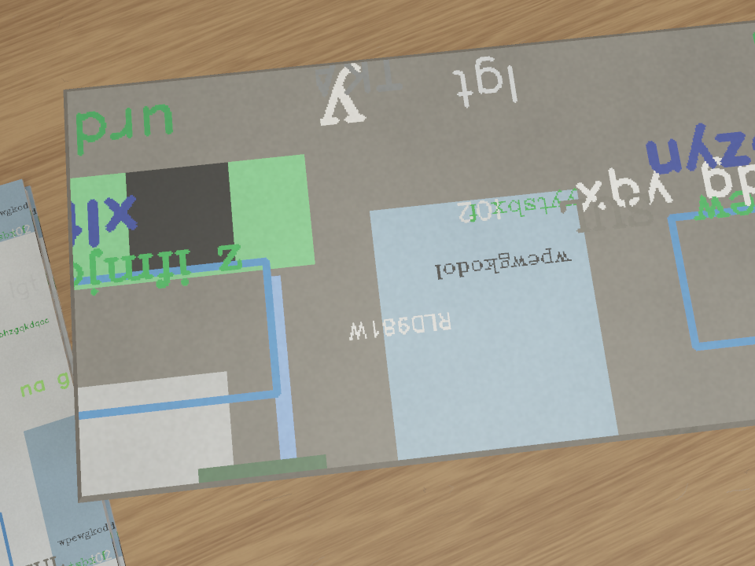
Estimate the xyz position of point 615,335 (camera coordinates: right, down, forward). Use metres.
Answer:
(0.032, 0.007, 0.115)

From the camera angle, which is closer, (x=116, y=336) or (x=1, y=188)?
(x=116, y=336)

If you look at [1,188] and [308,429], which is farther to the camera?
[1,188]

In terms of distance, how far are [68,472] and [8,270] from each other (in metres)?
0.082

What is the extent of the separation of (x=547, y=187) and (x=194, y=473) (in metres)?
0.062

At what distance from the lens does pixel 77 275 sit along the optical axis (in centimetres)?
11.6

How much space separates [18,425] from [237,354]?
23.5 cm

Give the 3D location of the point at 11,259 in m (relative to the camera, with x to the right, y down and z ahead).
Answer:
(-0.142, -0.009, 0.328)

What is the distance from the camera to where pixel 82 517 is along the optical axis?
0.308 meters

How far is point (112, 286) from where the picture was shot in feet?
0.380

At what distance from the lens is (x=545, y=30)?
1.181ft

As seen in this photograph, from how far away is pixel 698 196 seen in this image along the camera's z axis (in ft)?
0.390

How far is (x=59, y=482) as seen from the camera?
0.310 meters

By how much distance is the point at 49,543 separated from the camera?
306mm

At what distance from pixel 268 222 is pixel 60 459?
0.759ft

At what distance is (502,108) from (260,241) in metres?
0.039

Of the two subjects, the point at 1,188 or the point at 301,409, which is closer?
the point at 301,409

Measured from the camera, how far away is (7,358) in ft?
1.049

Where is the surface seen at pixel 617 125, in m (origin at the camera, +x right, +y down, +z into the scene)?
(0.034, -0.023, 0.121)

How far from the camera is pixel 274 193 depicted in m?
0.119
